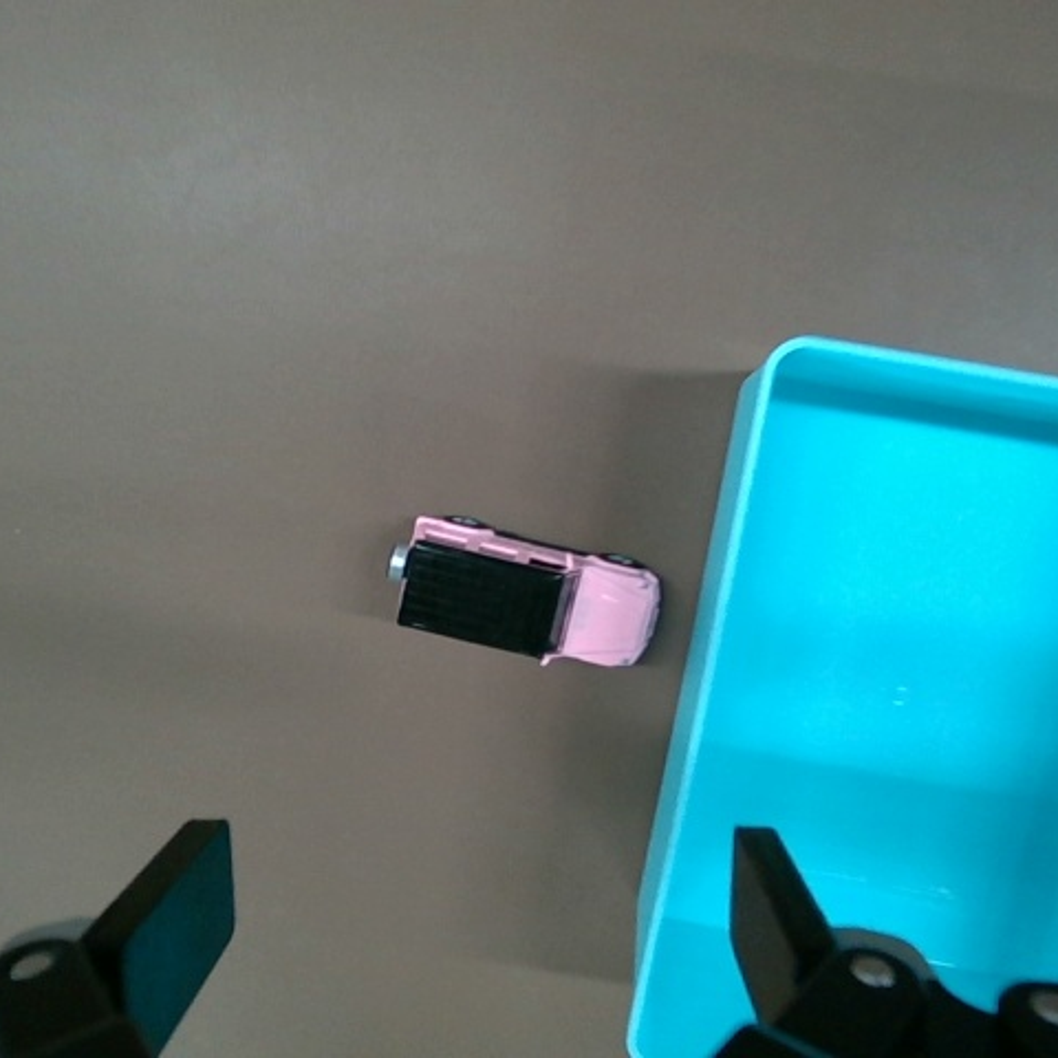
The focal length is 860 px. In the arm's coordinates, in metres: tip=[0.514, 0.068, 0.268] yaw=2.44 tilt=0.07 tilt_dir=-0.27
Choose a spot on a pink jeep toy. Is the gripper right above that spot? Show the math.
Pink jeep toy: at (523, 596)
Where the gripper would land: (547, 591)
Offset right in the picture: about -0.010 m
Offset up in the picture: about -0.002 m
Picture right, in the arm's axes = (cos(yaw), sin(yaw)) = (cos(2.44), sin(2.44)) = (-0.764, 0.645)
Picture up, in the arm's axes = (-sin(yaw), cos(yaw)) = (-0.645, -0.764)
Move = offset right * picture right + offset up * picture up = -0.010 * (-0.764, 0.645) + (-0.002) * (-0.645, -0.764) = (0.009, -0.005) m
Goal = tip + move = (0.514, 0.068) + (0.009, -0.005) = (0.523, 0.063) m
Length of the move = sqrt(0.009^2 + (-0.005)^2) = 0.010 m
Lined up (within 0.02 m)? 0.010 < 0.02, so yes
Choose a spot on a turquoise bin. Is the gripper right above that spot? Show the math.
Turquoise bin: at (981, 640)
Where the gripper would land: (547, 591)
Offset right in the picture: about 0.216 m
Offset up in the picture: about -0.034 m
Picture right, in the arm's axes = (cos(yaw), sin(yaw)) = (cos(2.44), sin(2.44)) = (-0.764, 0.645)
Picture up, in the arm's axes = (-sin(yaw), cos(yaw)) = (-0.645, -0.764)
Move = offset right * picture right + offset up * picture up = 0.216 * (-0.764, 0.645) + (-0.034) * (-0.645, -0.764) = (-0.143, 0.165) m
Goal = tip + move = (0.514, 0.068) + (-0.143, 0.165) = (0.371, 0.233) m
Length of the move = sqrt((-0.143)^2 + 0.165^2) = 0.218 m
Lined up (within 0.02 m)? 0.218 >= 0.02, so no
